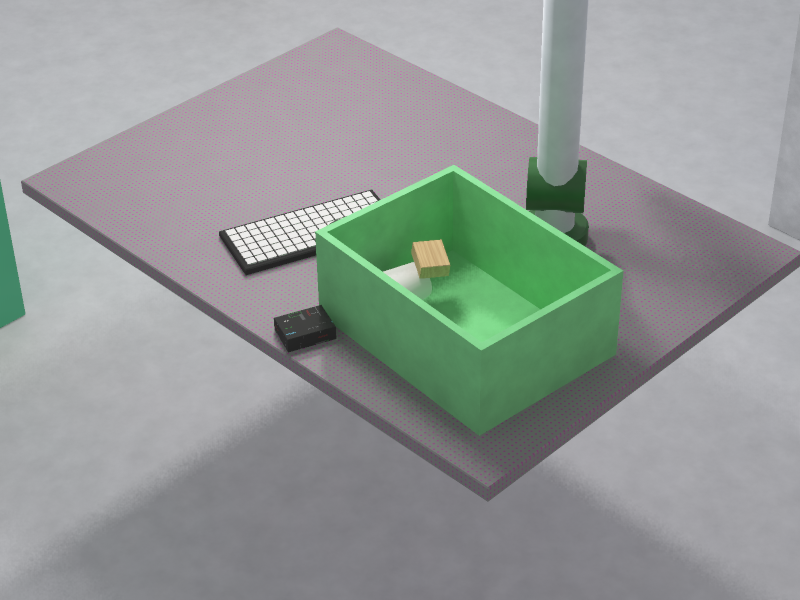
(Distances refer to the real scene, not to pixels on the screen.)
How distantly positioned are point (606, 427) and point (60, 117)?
6.271ft

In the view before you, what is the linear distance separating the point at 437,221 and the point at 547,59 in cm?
36.2

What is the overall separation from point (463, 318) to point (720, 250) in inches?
19.49

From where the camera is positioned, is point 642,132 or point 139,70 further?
point 139,70

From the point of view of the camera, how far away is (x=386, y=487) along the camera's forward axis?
11.527 feet

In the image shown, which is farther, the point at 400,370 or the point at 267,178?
the point at 267,178

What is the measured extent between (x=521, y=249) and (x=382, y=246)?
0.234 metres

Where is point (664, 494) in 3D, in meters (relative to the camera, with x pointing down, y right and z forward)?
(0.404, 0.549, 3.488)

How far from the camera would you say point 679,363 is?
3.820 metres

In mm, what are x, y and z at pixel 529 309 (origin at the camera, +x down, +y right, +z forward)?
(16, 218, 2823)

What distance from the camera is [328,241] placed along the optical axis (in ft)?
8.860

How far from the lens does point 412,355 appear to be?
2640mm

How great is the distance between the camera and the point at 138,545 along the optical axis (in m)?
3.390

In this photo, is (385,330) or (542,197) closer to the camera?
(385,330)

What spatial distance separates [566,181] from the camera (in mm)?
2869

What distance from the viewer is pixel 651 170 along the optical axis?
444.8 cm

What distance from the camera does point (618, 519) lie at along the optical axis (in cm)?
343.2
